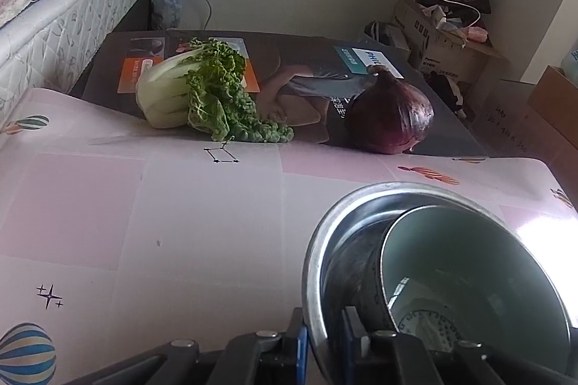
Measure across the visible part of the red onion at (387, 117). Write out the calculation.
Physical span ≈ 8.2 cm
Edges: (360, 94), (417, 142)
Span in the image = sqrt((417 - 360)^2 + (142 - 94)^2) = 75 px
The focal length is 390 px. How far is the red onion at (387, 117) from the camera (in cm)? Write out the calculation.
Distance from the camera = focal length * physical span / span in the image = 390 * 8.2 / 75 = 42.6 cm
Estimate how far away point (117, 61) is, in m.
0.453
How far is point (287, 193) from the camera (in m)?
0.290
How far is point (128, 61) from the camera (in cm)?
45.8
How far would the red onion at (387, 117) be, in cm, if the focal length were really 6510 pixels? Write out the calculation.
Distance from the camera = focal length * physical span / span in the image = 6510 * 8.2 / 75 = 711.8 cm
